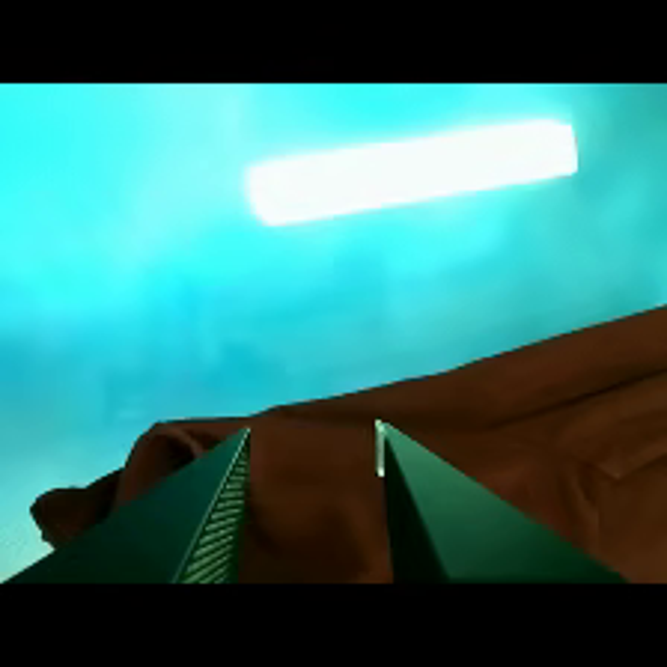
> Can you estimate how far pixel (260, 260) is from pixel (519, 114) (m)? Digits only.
0.134
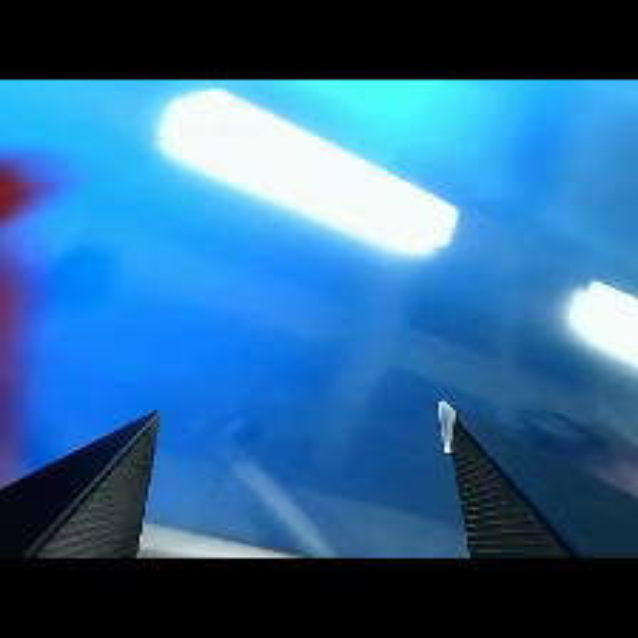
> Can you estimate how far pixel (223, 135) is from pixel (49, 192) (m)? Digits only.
0.087
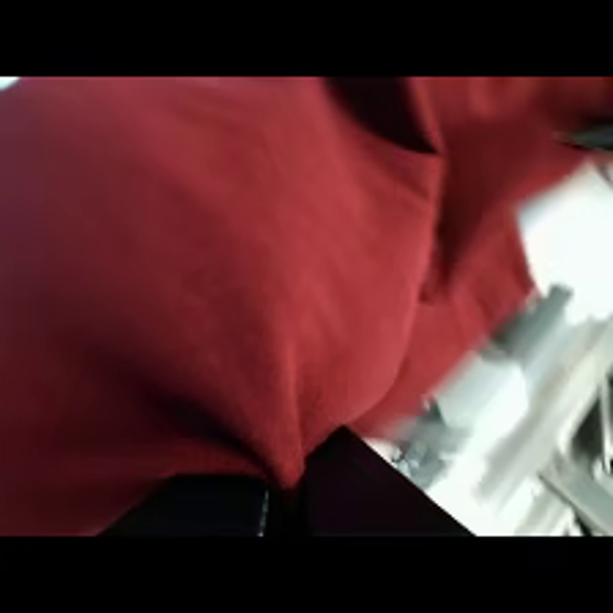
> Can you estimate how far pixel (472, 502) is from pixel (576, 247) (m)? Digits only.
0.237
